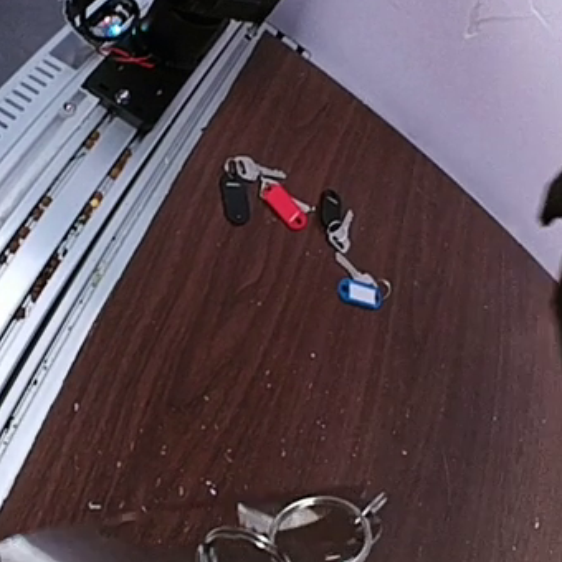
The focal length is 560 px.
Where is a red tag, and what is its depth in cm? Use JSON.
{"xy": [281, 202], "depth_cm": 48.1}
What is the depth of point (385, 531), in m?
0.425
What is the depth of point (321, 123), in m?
0.554
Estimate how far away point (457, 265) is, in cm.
58.3
